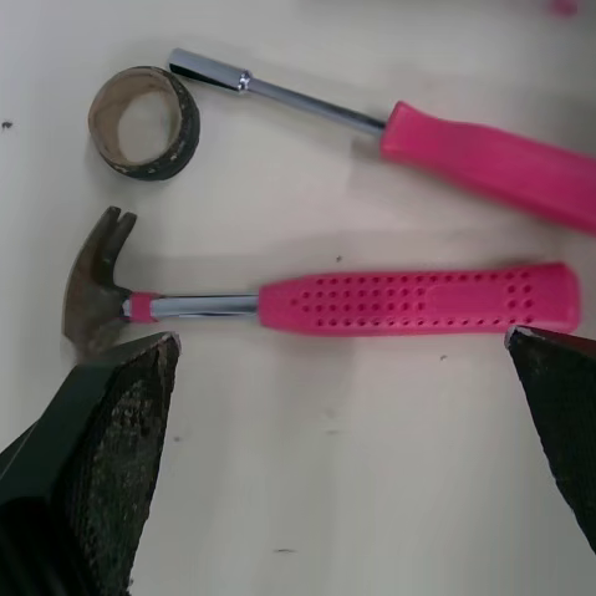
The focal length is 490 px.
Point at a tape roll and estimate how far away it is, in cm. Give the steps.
Position in the image: (133, 82)
Opposite edges: (105, 83), (186, 164)
Size in the image = √((186 − 105)² + (164 − 83)²) = 115 px
Physical size ≈ 4.2 cm
Depth = focal length × physical size ÷ size in the image = 490 × 4.2 ÷ 115 = 17.9 cm
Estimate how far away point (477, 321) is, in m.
0.14
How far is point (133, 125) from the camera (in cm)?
18.2
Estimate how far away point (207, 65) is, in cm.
17.3
